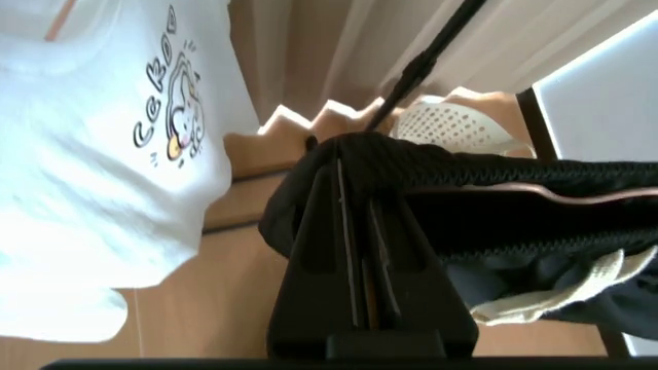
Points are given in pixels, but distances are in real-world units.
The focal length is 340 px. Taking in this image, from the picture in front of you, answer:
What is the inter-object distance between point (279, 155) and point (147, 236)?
86.5 centimetres

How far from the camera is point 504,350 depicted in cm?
116.7

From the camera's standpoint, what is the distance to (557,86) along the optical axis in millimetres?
1294

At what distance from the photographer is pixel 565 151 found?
4.216 feet

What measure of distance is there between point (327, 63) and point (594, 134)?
100.2 centimetres

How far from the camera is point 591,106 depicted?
117.8cm

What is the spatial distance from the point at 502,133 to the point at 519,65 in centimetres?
30.0

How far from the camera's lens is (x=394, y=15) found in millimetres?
794

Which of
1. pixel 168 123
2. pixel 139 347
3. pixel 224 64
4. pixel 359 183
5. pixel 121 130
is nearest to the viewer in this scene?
pixel 359 183

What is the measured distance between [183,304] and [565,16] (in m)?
1.408

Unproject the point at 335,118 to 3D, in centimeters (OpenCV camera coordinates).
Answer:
(2.5, -24.9, 129.3)

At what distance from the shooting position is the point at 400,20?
805 millimetres

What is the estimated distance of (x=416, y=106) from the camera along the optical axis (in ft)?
3.598

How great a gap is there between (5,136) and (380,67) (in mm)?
928

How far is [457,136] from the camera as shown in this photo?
1.179m

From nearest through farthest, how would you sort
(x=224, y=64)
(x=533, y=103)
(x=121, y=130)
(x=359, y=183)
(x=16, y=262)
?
(x=359, y=183) → (x=16, y=262) → (x=121, y=130) → (x=224, y=64) → (x=533, y=103)

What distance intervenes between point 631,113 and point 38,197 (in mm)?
1454

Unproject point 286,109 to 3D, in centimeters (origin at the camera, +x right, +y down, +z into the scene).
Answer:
(-15.3, -26.4, 119.8)

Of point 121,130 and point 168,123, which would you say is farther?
point 168,123

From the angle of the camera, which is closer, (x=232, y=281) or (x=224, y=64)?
(x=224, y=64)

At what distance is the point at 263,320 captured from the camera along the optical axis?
1102 mm

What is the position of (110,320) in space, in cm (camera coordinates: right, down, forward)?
(-24.6, 15.4, 37.0)

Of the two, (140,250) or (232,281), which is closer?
(140,250)
